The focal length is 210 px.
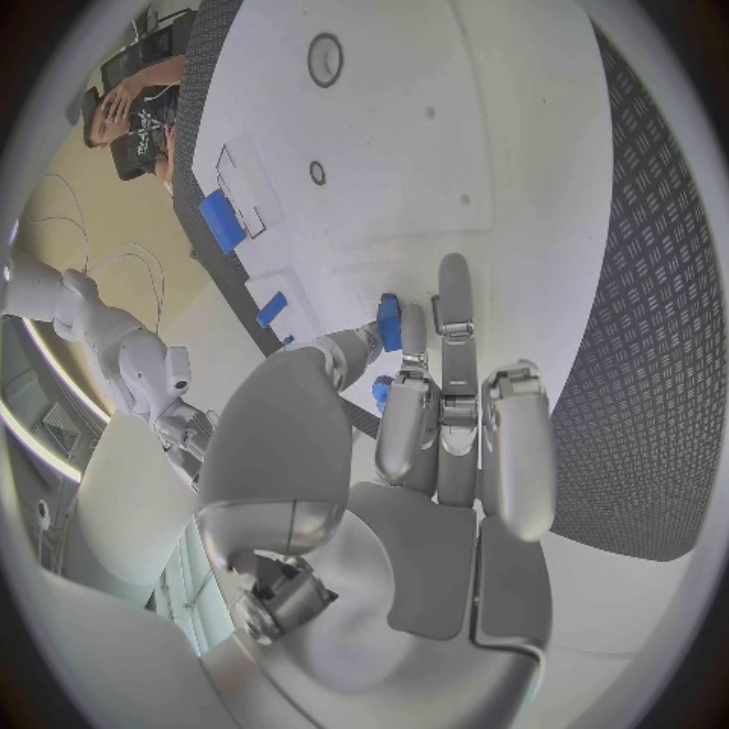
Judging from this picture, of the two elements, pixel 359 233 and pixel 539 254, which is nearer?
pixel 539 254

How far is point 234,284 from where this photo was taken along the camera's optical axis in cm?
36.9

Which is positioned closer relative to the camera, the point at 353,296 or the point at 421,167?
the point at 421,167

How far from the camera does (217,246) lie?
303mm

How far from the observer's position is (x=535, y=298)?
7.6cm

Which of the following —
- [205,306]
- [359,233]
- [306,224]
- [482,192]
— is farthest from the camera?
[205,306]

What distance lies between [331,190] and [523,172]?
0.312 ft

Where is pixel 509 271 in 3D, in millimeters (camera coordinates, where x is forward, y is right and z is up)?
(77, 64, 35)

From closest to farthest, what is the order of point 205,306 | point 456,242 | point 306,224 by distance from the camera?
point 456,242, point 306,224, point 205,306

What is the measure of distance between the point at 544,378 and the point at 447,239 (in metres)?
0.087

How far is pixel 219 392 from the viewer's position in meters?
1.215

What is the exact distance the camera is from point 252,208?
5.23 inches

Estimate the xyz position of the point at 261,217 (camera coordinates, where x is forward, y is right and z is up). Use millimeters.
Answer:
(135, -84, 95)

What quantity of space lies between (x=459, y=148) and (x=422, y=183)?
20mm

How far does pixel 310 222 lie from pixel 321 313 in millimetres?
88

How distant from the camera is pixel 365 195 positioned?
0.091 m

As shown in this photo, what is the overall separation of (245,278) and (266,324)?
0.540 feet

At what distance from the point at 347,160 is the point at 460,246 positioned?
2.57 inches

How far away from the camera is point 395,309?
0.125m

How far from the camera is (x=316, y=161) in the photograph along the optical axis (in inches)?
3.60

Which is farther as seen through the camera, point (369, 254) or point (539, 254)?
point (369, 254)

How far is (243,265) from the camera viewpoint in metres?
0.268

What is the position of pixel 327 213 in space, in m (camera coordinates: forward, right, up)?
(0.113, -0.025, 0.076)
